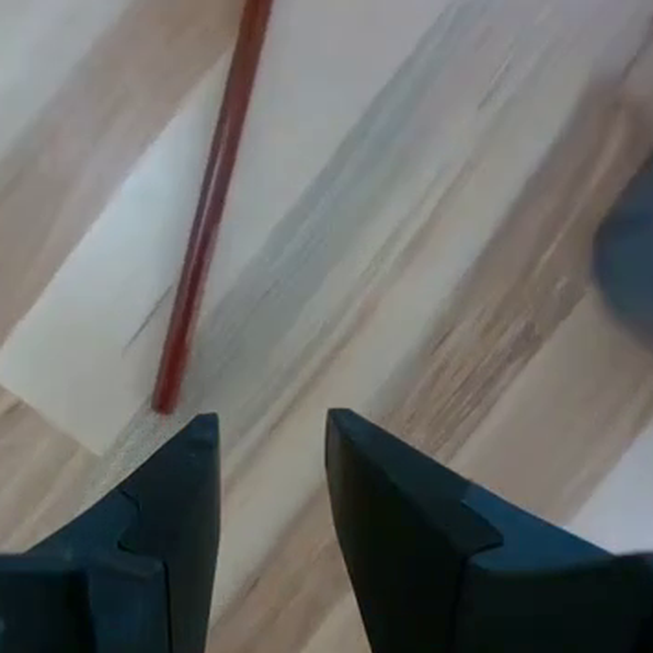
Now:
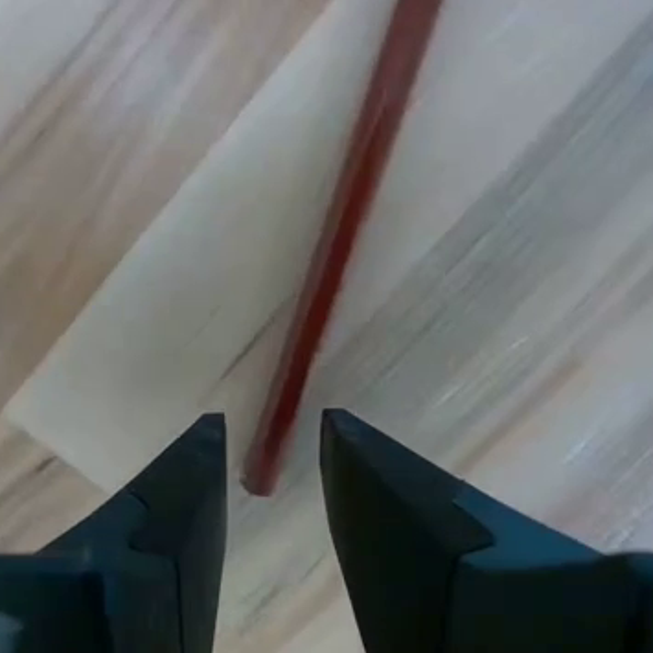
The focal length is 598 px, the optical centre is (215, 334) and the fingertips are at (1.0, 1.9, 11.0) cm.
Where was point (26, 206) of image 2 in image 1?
[1, 229]
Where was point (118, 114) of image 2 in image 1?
[62, 167]
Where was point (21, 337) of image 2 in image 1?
out of view
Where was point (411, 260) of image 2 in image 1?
[248, 256]
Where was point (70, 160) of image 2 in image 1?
[31, 199]
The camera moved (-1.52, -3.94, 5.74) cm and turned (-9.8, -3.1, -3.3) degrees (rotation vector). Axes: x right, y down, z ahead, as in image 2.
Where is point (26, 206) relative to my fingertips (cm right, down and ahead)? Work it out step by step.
Same point in image 1: (1, 229)
Lens distortion: small
With the camera's turn undone = (1, 229) rotated by (9.8, 3.1, 3.3) degrees = (37, 110)
Disparity in y = 110 - 206 = -96 px
Pixels from centre = 110 - 334 = -224 px
Depth = (focal length · move down - pixels from centre · move ahead) / disparity = (598 · (-3.94) - (-224) · 5.74) / (-96) = (-2356.12 - (-1285.76)) / (-96) = -1070.36 / (-96) = 11.1 cm
Right of the camera = (x - centre x) · depth / focal length = (26 - 215) · 11.1 / 598 = -3.5 cm
Down from the camera = (y - centre y) · depth / focal length = (206 - 334) · 11.1 / 598 = -2.4 cm
From the fingertips = (right, down, depth) - fingertips = (-3.5, -2.4, 11.1) - (1.0, 1.9, 11.0) = (-4.5, -4.3, 0.1) cm
Between the fingers? no
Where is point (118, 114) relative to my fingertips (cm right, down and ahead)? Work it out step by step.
Same point in image 1: (62, 167)
Lens distortion: small
With the camera's turn undone = (62, 167) rotated by (9.8, 3.1, 3.3) degrees = (100, 45)
Disparity in y = 45 - 114 = -69 px
Pixels from centre = 45 - 334 = -289 px
Depth = (focal length · move down - pixels from centre · move ahead) / disparity = (598 · (-3.94) - (-289) · 5.74) / (-69) = (-2356.12 - (-1658.86)) / (-69) = -697.26 / (-69) = 10.1 cm
Right of the camera = (x - centre x) · depth / focal length = (118 - 215) · 10.1 / 598 = -1.6 cm
Down from the camera = (y - centre y) · depth / focal length = (114 - 334) · 10.1 / 598 = -3.7 cm
From the fingertips = (right, down, depth) - fingertips = (-1.6, -3.7, 10.1) - (1.0, 1.9, 11.0) = (-2.6, -5.6, -0.9) cm
Between the fingers? no
